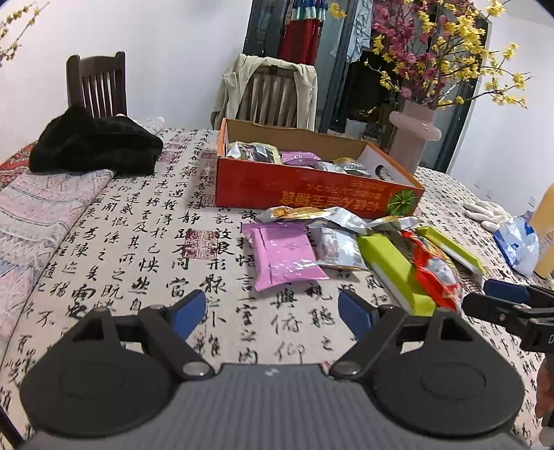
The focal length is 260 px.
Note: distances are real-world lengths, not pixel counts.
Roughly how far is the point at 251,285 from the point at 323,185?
171 millimetres

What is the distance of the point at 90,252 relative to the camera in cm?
23.0

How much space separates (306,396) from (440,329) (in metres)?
0.06

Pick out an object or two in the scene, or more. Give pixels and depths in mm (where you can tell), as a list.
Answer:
- black garment [94,142]: 349 mm
- red bag [433,270]: 257 mm
- purple packet [284,254]: 254 mm
- blue-white bag [519,246]
- orange cardboard box [312,190]: 343 mm
- calligraphy tablecloth [139,242]: 258 mm

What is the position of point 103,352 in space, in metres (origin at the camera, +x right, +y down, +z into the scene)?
(-0.049, 0.035, 0.056)

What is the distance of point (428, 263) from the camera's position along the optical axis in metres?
0.27

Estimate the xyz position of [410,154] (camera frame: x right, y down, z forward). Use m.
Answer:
(0.359, -0.195, 0.584)

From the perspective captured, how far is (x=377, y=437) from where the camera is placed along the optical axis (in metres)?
0.04

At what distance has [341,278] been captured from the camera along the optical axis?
0.897ft

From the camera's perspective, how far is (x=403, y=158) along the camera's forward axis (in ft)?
1.96

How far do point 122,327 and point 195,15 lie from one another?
6.410 ft

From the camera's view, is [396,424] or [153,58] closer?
[396,424]

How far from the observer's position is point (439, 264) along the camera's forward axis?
26.2 centimetres

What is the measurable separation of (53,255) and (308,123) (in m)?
1.33

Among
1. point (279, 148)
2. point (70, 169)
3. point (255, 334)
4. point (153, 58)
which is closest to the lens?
point (255, 334)

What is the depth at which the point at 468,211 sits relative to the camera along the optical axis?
51.3cm

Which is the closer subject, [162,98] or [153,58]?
[153,58]

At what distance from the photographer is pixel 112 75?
77.9cm
